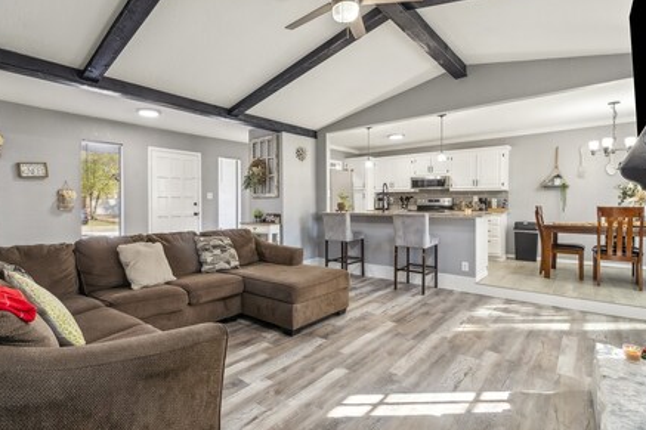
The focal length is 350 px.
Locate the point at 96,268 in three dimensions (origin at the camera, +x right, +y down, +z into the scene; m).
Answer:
(-1.89, 0.44, 2.75)

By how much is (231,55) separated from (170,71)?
68cm

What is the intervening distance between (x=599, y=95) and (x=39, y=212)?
7469mm

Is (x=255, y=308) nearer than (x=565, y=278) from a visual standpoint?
Yes

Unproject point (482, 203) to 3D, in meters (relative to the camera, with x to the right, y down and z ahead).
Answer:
(3.14, -0.25, 7.16)

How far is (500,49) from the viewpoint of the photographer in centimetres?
393

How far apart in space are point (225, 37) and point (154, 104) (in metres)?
1.31

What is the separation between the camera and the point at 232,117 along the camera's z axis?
4.67 meters

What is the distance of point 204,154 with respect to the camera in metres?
6.63

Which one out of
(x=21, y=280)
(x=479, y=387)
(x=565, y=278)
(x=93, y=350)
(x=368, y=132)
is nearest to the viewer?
(x=93, y=350)

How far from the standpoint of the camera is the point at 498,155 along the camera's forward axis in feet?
22.3

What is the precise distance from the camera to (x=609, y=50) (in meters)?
3.57

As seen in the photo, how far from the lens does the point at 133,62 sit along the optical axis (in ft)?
10.7

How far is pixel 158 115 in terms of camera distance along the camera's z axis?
16.0 ft

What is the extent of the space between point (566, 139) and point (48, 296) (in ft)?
24.6

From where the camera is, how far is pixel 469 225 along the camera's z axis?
473 cm

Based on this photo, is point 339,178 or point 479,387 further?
point 339,178

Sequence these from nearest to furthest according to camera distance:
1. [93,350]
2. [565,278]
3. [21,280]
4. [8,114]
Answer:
[93,350] → [21,280] → [8,114] → [565,278]

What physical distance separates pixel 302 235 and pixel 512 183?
4142 millimetres

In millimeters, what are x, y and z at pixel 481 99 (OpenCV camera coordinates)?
(1931, -1439, 4403)

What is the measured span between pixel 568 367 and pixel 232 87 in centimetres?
420

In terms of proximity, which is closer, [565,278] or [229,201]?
[565,278]

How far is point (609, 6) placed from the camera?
9.60 feet
